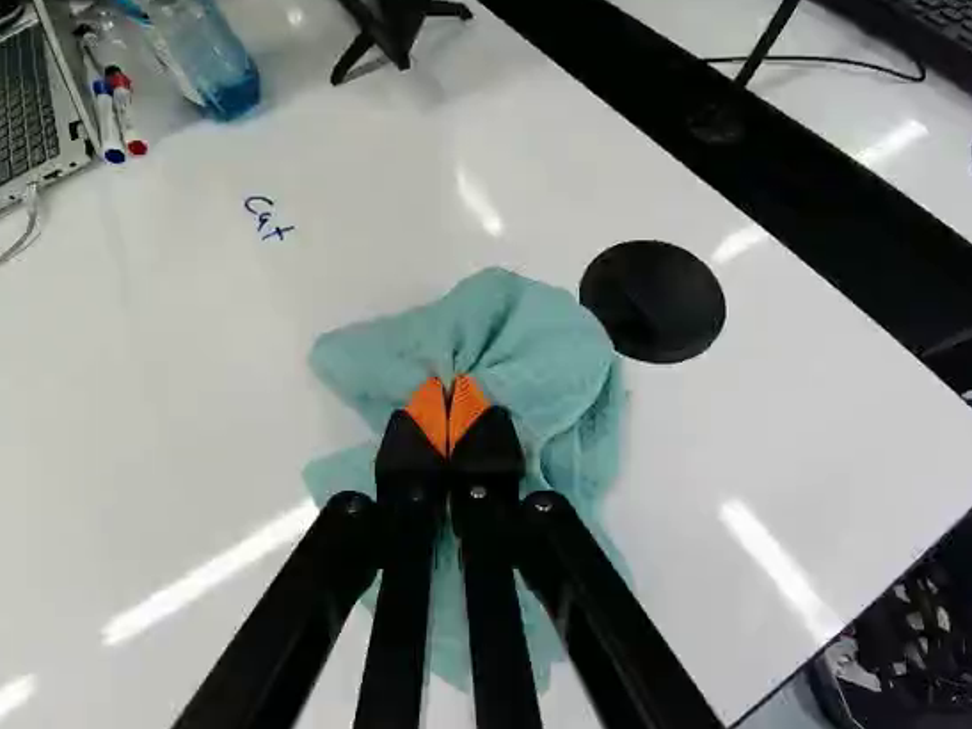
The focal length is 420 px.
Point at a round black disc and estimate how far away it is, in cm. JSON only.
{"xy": [654, 303], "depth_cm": 27.2}
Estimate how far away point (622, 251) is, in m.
0.292
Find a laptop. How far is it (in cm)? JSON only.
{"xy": [4, 121], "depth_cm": 42.3}
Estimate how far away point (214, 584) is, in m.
0.236
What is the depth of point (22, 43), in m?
0.484
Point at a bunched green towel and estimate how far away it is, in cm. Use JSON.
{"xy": [471, 335], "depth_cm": 20.7}
